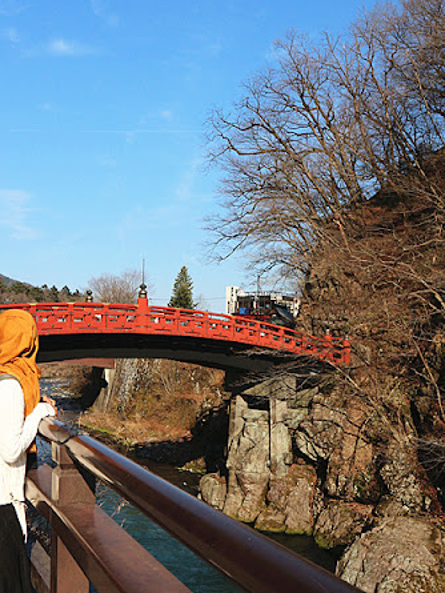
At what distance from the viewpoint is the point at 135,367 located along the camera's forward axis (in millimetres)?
36668

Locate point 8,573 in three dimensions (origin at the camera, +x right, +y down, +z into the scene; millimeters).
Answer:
(-1002, 1299, 2806)

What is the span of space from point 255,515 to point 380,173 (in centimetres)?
1561

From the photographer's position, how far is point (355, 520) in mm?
17499

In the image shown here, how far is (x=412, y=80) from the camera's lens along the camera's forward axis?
23825 millimetres

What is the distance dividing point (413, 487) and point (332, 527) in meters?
2.68

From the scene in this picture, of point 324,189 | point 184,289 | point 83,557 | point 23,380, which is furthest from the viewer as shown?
point 184,289

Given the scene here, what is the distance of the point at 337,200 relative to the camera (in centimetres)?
2861

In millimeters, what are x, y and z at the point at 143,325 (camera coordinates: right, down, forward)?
(-2765, 1026, 21005)

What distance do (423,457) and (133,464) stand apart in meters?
18.6

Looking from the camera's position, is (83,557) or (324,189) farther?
(324,189)

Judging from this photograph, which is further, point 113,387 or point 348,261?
point 113,387

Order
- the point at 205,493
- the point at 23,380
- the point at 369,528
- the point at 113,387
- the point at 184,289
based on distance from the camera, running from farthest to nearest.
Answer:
the point at 184,289
the point at 113,387
the point at 205,493
the point at 369,528
the point at 23,380

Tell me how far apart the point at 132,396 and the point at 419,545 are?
2434 centimetres

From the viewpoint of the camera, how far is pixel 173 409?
3592 cm

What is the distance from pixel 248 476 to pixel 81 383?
2881 cm

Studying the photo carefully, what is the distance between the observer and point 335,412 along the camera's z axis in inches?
811

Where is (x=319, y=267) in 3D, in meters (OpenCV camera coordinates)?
(3.90, -1.18, 24.36)

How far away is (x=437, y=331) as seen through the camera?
1958 cm

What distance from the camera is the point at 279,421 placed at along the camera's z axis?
2251 cm

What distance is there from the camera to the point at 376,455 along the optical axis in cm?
1919

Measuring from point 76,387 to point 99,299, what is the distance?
1843 centimetres

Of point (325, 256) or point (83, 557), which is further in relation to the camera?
point (325, 256)
